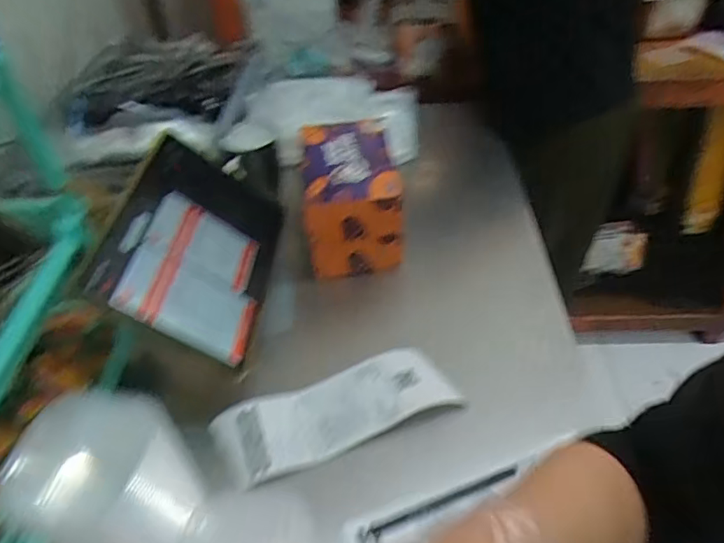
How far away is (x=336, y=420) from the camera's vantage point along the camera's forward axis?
0.508m

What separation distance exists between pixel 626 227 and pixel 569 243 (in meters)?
0.197

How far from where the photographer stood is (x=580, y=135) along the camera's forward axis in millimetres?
1210

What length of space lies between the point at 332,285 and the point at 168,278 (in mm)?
223

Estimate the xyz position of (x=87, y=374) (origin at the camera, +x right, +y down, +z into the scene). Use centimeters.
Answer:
(-26.9, 10.0, 52.6)

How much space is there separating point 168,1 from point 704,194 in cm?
161.6

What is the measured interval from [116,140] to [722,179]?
5.492ft

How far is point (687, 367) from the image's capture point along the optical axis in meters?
1.608

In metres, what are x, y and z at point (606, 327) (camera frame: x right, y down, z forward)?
(0.728, 0.167, 1.597)

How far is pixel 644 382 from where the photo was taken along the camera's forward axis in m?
1.615

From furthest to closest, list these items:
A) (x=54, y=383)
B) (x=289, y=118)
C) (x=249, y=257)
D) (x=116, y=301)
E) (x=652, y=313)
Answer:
1. (x=652, y=313)
2. (x=289, y=118)
3. (x=249, y=257)
4. (x=54, y=383)
5. (x=116, y=301)

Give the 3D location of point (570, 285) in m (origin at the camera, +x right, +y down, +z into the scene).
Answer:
(0.649, 0.042, 1.672)

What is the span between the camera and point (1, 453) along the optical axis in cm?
48.6

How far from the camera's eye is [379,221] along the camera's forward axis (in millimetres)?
620

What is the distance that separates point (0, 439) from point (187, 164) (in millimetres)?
345

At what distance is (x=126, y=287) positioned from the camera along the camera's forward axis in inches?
18.54

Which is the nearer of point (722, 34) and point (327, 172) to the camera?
point (327, 172)

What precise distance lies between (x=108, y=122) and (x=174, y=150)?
360mm

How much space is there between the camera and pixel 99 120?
0.904 m

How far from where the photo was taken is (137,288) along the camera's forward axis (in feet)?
1.569

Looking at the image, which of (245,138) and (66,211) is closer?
(66,211)

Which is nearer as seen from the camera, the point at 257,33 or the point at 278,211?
the point at 278,211

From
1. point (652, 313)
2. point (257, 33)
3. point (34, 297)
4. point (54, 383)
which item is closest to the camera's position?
point (34, 297)
